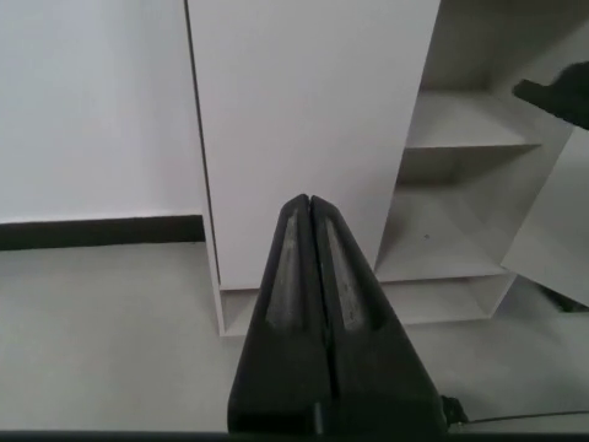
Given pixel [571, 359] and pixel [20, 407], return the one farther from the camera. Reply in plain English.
Given pixel [571, 359] and pixel [20, 407], the farther one from the lens is pixel [571, 359].
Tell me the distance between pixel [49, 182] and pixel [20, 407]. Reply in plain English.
The segment joining pixel [49, 182] and pixel [20, 407] has a length of 35 centimetres.
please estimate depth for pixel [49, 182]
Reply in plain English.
Pixel [49, 182] lies at roughly 66 centimetres from the camera.
